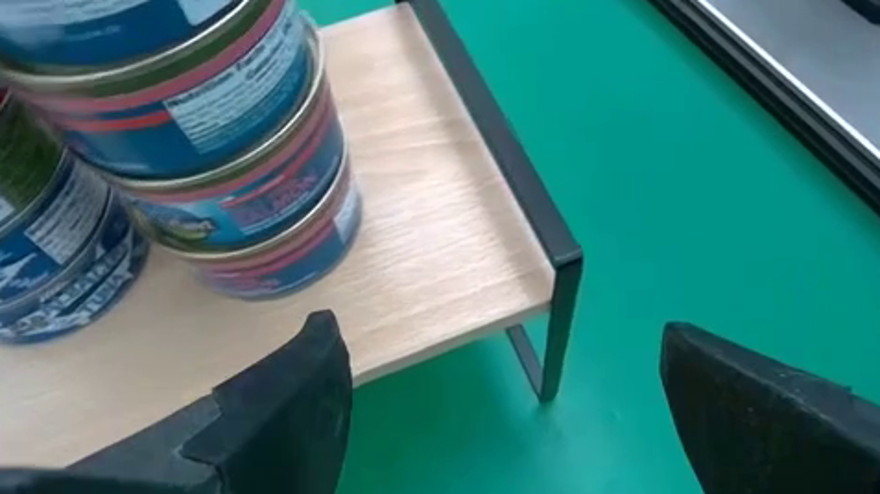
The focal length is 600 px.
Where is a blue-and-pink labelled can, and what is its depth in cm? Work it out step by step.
Position in the image: (266, 271)
Opposite edges: (206, 285), (360, 201)
Size in the image = sqrt((360 - 206)**2 + (285 - 201)**2) = 175 px
Actual size ~ 6.8 cm
Distance = focal length * actual size / size in the image = 600 * 6.8 / 175 = 23.3 cm
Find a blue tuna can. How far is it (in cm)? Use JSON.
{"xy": [82, 294], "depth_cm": 23.2}
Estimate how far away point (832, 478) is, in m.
0.064
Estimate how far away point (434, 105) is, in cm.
29.3
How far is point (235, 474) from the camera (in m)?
0.061
